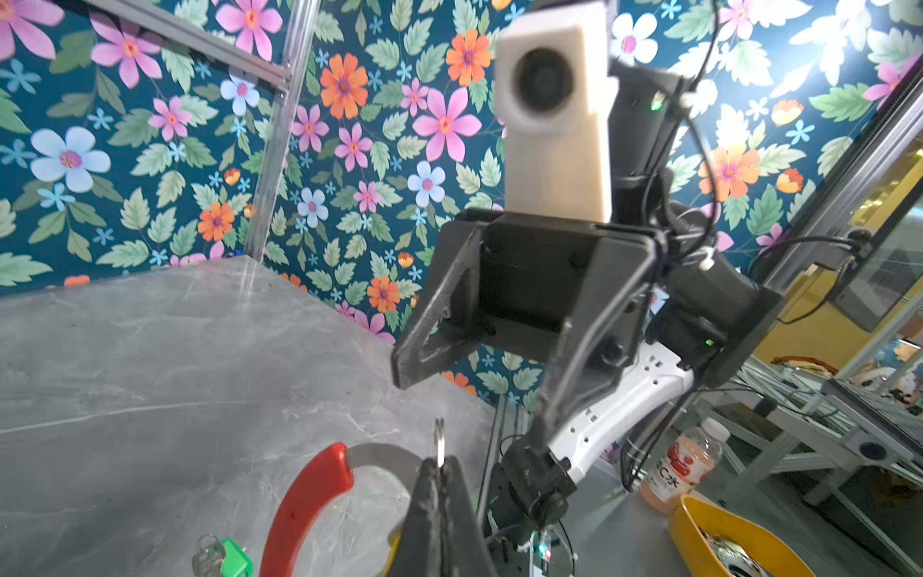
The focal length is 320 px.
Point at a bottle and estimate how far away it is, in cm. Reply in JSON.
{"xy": [693, 455], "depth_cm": 59.9}
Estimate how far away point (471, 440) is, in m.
0.596
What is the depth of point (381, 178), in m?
0.731
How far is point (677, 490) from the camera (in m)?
0.610
